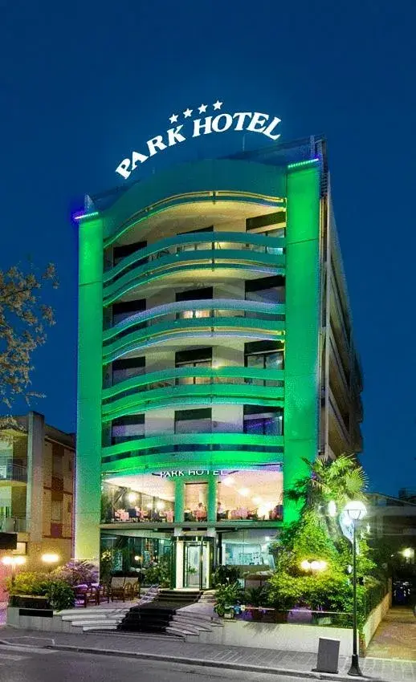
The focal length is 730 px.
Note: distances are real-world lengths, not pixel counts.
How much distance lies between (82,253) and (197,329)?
10460 mm

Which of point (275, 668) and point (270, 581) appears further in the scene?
point (270, 581)

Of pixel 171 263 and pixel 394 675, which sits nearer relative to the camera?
pixel 394 675

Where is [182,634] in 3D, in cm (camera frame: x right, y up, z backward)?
(-93, -1085, -2686)

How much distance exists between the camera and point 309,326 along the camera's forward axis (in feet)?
126

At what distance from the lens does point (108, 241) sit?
44.6m

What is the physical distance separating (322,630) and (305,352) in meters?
17.6

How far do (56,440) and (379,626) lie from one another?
26.8m

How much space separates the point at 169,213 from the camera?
4181 cm

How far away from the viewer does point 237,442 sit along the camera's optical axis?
37.7 meters

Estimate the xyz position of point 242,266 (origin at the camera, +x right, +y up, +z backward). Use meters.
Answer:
(1.85, 4.02, -39.34)

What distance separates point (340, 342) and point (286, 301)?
15.9 meters

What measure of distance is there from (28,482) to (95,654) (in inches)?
883

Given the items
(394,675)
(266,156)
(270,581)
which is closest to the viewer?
(394,675)

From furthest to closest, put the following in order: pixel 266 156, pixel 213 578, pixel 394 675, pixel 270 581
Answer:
pixel 266 156 > pixel 213 578 > pixel 270 581 > pixel 394 675

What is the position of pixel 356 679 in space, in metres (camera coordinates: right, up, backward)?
(3.97, -9.09, -19.47)

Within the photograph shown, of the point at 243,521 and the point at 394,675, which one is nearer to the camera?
the point at 394,675

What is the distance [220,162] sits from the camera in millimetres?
40344

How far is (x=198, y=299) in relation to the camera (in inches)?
1597

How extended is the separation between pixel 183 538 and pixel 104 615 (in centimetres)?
905

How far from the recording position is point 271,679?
19.8 m

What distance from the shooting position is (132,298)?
43938 millimetres

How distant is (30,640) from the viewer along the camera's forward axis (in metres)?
26.2
